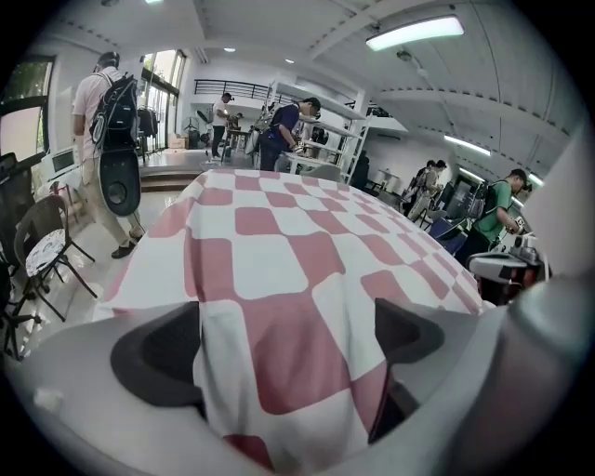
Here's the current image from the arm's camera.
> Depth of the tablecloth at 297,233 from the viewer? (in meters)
The tablecloth at 297,233 sits about 0.202 meters away.
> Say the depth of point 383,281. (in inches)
Roughly 6.3 inches.
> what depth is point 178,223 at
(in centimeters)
Depth: 16.2 centimeters.
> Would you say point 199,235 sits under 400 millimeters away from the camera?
yes
